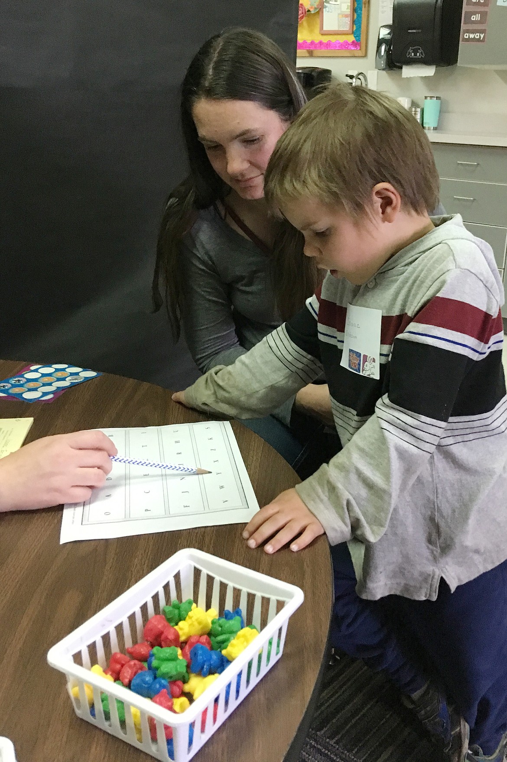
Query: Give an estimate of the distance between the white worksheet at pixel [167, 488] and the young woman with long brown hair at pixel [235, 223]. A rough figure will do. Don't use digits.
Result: Seventy-two centimetres.
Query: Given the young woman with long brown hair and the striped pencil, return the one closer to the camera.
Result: The striped pencil.
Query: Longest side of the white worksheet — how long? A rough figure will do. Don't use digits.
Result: Twenty-four centimetres.
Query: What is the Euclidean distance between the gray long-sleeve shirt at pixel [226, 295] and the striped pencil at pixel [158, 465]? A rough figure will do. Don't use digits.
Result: Seventy centimetres.
